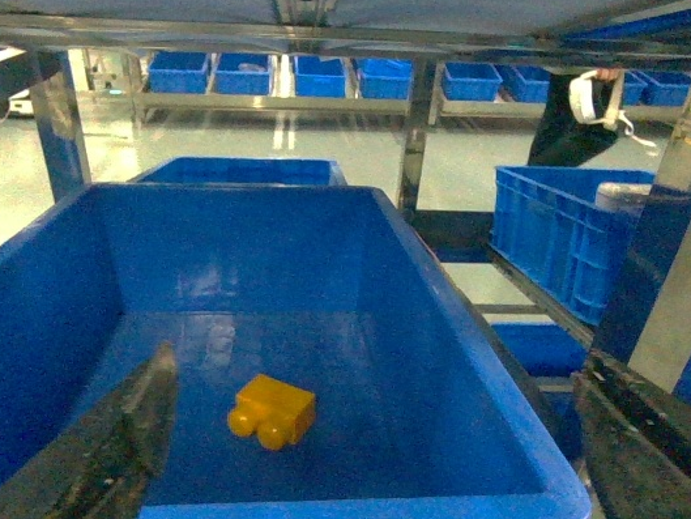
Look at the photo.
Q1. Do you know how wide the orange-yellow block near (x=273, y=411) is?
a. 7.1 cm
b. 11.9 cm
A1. a

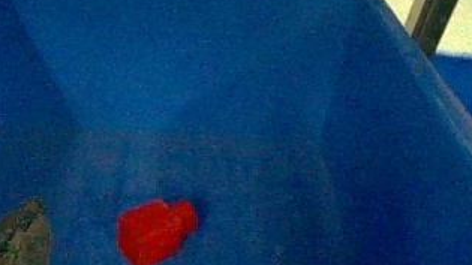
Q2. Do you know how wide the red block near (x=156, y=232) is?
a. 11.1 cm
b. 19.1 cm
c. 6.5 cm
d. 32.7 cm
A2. c

